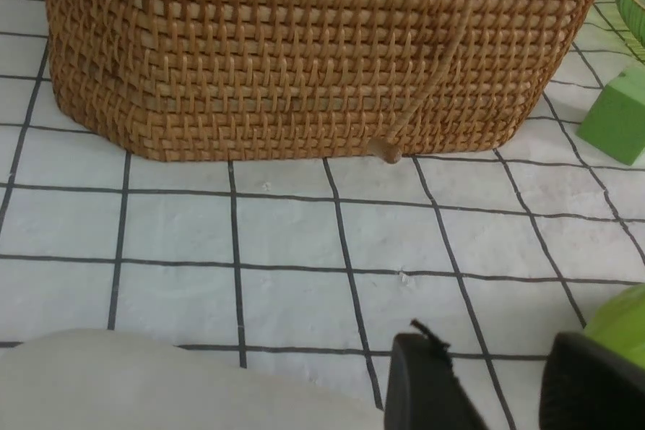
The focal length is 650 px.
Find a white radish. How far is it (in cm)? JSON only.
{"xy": [151, 403], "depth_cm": 21.7}
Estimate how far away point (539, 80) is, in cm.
31.2
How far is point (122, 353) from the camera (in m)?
0.228
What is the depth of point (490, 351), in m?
0.252
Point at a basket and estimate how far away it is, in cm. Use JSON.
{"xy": [309, 56], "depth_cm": 27.0}
